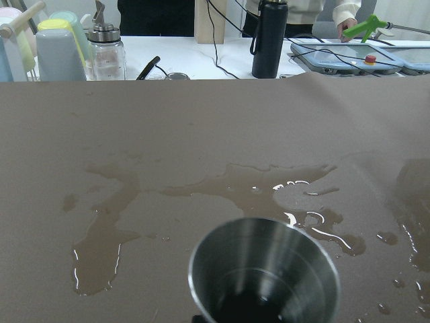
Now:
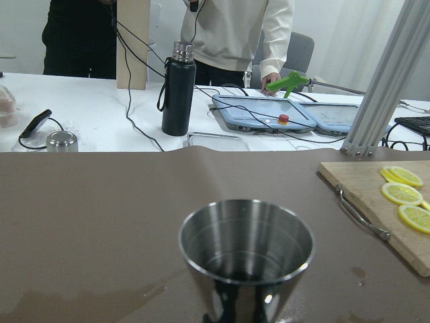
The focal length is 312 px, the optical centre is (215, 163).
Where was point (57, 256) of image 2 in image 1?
[235, 145]
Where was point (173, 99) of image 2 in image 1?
[266, 41]
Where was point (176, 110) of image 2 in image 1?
[268, 51]
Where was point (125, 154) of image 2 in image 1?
[250, 80]
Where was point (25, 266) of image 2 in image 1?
[215, 151]
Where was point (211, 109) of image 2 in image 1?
[292, 56]
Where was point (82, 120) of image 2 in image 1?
[178, 70]
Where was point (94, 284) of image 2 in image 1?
[275, 162]
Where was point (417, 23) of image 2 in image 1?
out of view
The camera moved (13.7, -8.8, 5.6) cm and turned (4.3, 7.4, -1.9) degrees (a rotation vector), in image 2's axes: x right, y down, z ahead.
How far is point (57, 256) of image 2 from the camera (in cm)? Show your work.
Same point in image 1: (235, 145)
Lens distortion: small
Without the rotation = (235, 145) rotated by (-4.3, -7.4, 1.9) degrees = (195, 168)
Shift in x = 195 - 57 = 138 px
Pixels from centre = 195 - 215 = -20 px
Depth = (focal length * move right - pixels from centre * move ahead) / shift = (312 * 13.7 - (-20) * 5.6) / 138 = (4274.4 - (-112)) / 138 = 4386.4 / 138 = 31.8 cm
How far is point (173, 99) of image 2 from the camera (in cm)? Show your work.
Same point in image 1: (266, 41)
Lens distortion: small
Without the rotation = (266, 41) rotated by (-4.3, -7.4, 1.9) degrees = (228, 70)
Shift in x = 228 - 173 = 55 px
Pixels from centre = 228 - 215 = 13 px
Depth = (focal length * move right - pixels from centre * move ahead) / shift = (312 * 13.7 - 13 * 5.6) / 55 = (4274.4 - 72.8) / 55 = 4201.6 / 55 = 76.4 cm
